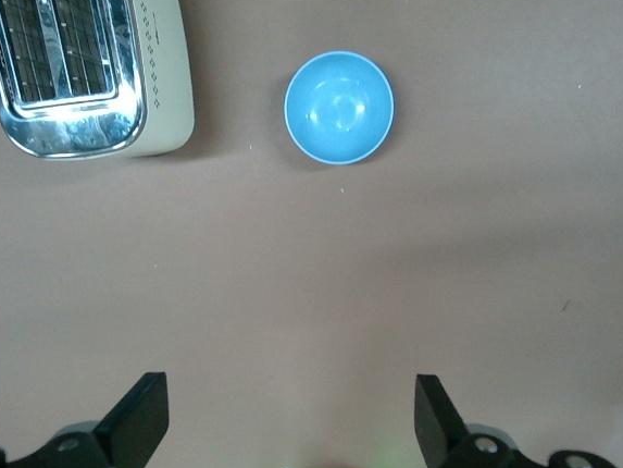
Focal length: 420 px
- How far off is pixel (351, 396) from pixel (556, 70)? I need it in mm.
= 551
- Please tell me the depth of pixel (351, 396) as seen from the camera. I need it in mm.
= 661
- 400mm — is pixel (91, 370) closer than that to the camera? True or false?
= false
- What depth would a depth sensor at the camera report for pixel (363, 205)? I need it in mm.
= 600
- What's the as-the-crow-flies distance from pixel (258, 431) to pixel (234, 8)? I need it in mm.
= 631
- Does the camera see pixel (556, 70) from a shorter distance than pixel (258, 431)? True or false?
= true
